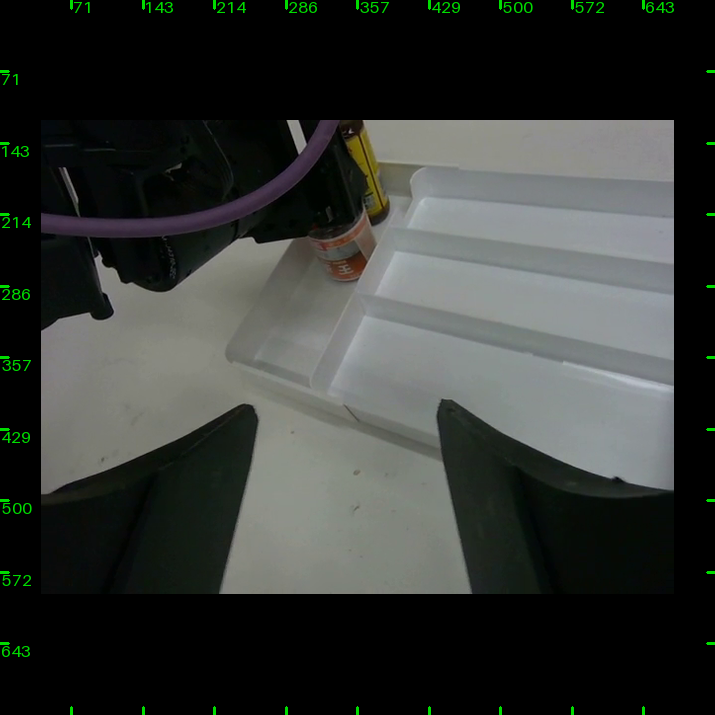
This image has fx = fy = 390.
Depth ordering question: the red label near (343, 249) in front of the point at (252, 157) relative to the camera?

nope

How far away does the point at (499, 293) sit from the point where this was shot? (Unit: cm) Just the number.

34.7

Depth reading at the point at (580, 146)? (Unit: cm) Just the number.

40.3

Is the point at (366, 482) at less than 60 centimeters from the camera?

yep

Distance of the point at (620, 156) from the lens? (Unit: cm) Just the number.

38.2

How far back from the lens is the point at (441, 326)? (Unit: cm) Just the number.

34.2

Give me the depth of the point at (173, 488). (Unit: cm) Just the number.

8.5

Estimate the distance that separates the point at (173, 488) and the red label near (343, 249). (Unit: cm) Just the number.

30.3

